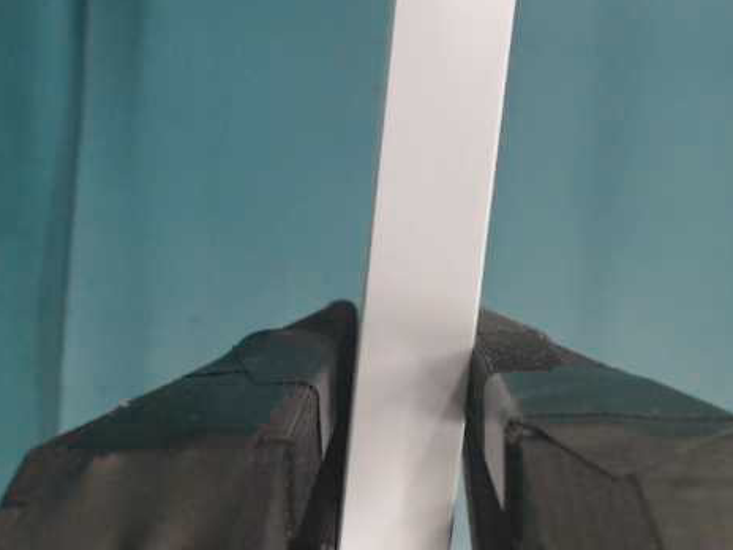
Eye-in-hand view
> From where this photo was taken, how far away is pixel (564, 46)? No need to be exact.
around 0.47 m
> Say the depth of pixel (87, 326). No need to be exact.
around 0.49 m
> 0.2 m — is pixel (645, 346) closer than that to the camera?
no
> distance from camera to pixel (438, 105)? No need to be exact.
around 0.12 m
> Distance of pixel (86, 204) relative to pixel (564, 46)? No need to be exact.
around 0.24 m
